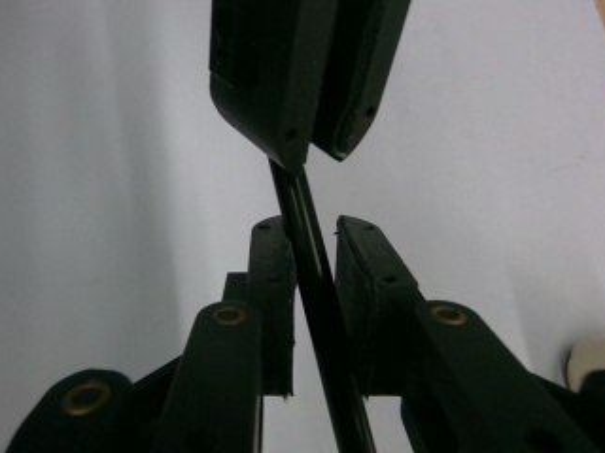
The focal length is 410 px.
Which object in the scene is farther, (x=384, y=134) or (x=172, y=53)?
(x=384, y=134)

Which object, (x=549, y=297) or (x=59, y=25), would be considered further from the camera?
(x=549, y=297)

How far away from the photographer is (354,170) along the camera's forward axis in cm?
21.3

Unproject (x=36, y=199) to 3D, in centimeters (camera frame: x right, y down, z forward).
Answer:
(-9.6, -1.0, 14.2)

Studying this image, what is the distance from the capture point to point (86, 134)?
0.156m

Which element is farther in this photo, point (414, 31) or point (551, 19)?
point (551, 19)

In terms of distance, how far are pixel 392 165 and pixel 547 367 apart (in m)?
0.144

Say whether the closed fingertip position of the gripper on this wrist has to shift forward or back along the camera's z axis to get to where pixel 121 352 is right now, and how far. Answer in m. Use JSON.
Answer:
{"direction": "forward", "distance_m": 0.029}

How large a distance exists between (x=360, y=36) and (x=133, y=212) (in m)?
0.117

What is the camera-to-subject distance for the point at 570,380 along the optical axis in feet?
0.779

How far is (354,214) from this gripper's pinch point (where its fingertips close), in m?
0.097

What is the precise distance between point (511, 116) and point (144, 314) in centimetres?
26.7

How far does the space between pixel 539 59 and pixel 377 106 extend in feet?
1.021

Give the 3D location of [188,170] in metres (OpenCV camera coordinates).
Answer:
(-0.049, -0.024, 0.171)

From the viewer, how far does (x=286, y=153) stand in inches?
2.93

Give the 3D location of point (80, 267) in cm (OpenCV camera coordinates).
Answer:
(-8.0, 1.5, 14.3)

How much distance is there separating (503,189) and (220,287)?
0.193 m

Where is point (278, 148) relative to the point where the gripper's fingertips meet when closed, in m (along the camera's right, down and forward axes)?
(-0.006, -0.020, -0.040)

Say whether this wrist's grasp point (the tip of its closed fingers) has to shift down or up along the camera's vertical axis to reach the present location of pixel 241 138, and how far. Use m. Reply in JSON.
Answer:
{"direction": "up", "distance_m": 0.047}

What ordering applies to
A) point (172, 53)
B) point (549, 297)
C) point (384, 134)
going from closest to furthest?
point (172, 53), point (384, 134), point (549, 297)

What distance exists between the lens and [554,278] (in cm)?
26.2

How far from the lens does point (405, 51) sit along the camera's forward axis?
0.257 m

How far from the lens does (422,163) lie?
9.33 inches

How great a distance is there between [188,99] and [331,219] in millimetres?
86

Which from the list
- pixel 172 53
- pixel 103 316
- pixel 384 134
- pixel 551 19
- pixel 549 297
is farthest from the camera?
pixel 551 19

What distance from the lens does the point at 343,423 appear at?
80 millimetres

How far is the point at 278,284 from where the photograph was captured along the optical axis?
0.240 feet
